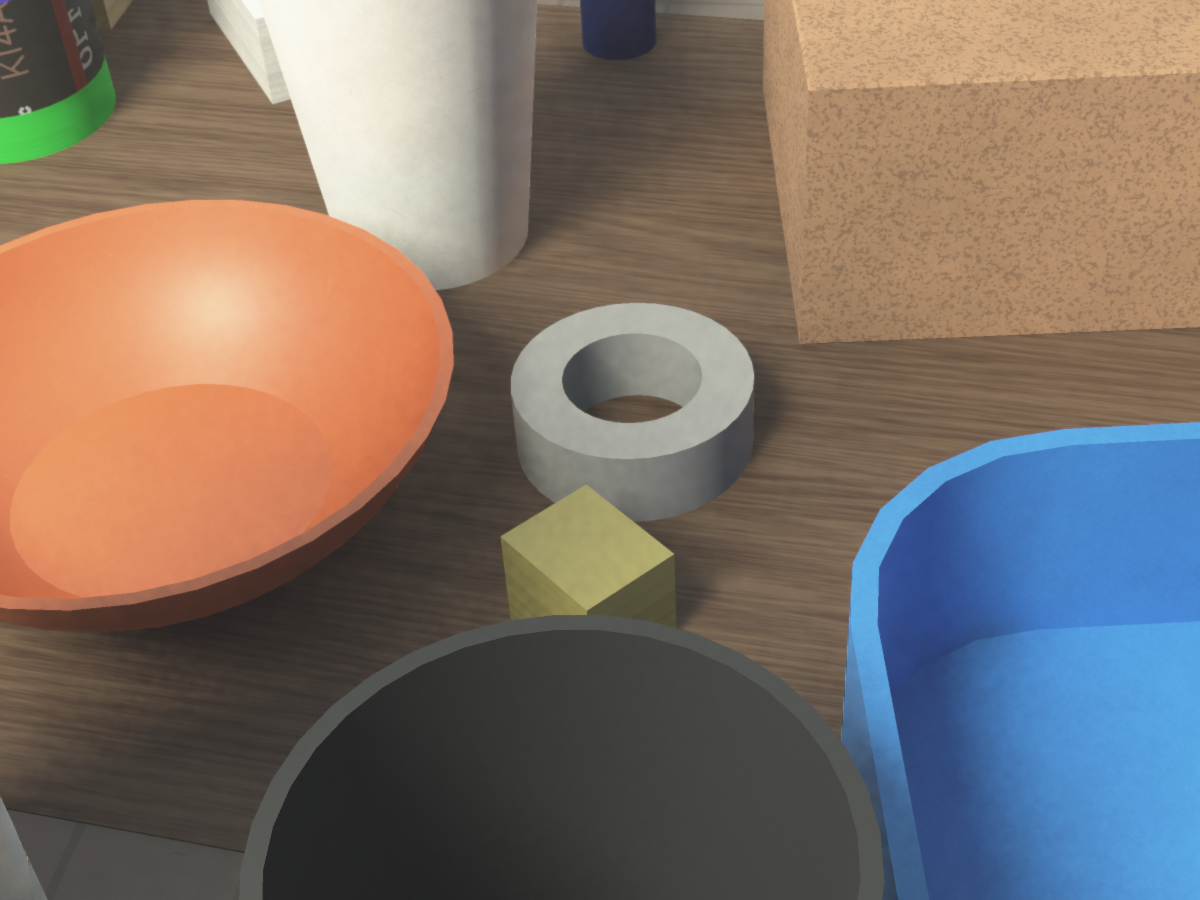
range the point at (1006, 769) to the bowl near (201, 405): 20.8 cm.
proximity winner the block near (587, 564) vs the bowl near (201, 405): The block.
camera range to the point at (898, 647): 33.3 cm.
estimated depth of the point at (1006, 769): 32.8 cm.
